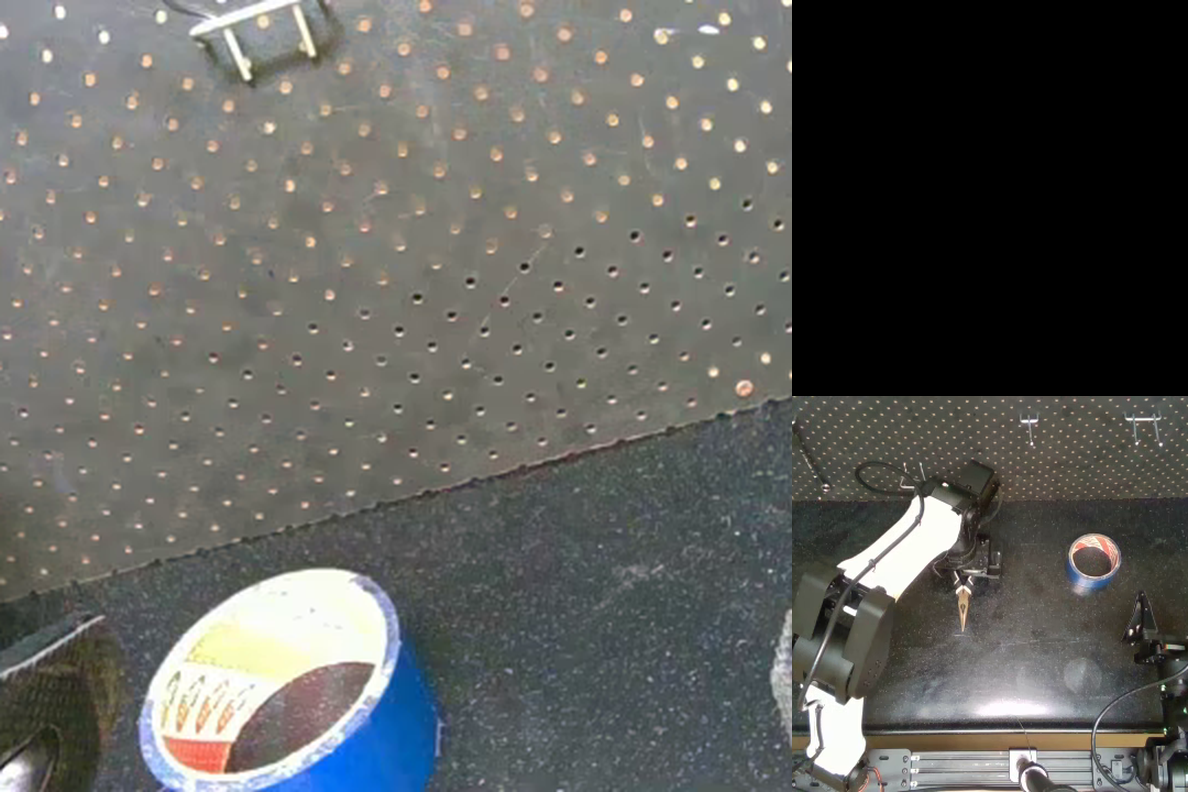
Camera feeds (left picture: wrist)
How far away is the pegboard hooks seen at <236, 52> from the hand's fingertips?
26.9 centimetres
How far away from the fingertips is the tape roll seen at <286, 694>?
22.2 centimetres
